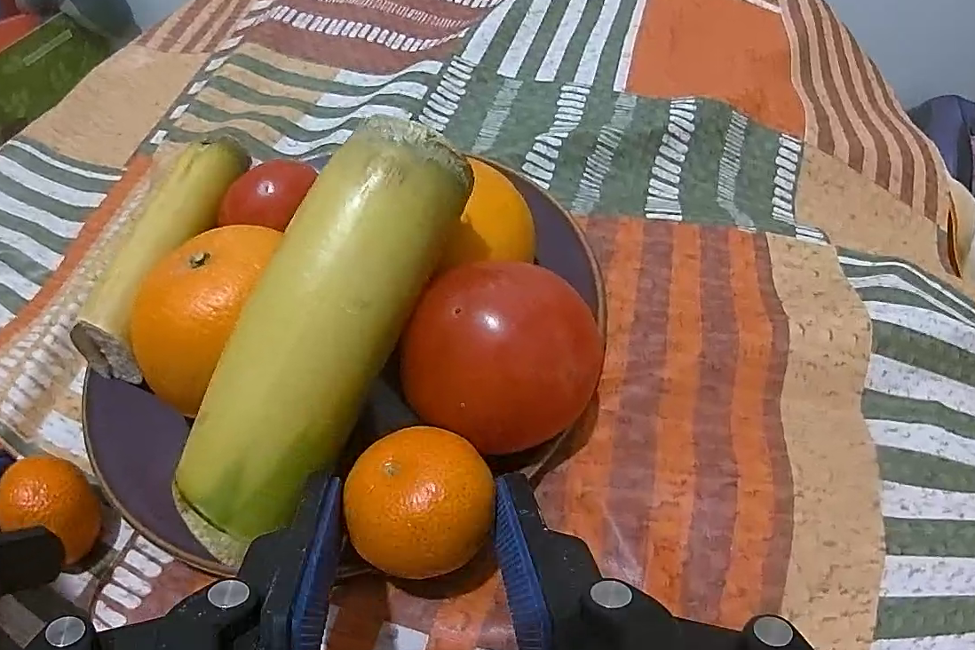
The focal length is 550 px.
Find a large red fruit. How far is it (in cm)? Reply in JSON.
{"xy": [500, 349], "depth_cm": 12.0}
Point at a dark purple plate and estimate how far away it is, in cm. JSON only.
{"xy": [135, 437], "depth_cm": 17.2}
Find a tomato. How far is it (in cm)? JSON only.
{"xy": [273, 188], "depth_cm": 19.4}
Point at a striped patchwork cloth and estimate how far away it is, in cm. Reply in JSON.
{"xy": [830, 437], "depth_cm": 12.9}
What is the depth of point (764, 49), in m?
0.274
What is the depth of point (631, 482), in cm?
13.5
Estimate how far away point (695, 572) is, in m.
0.118
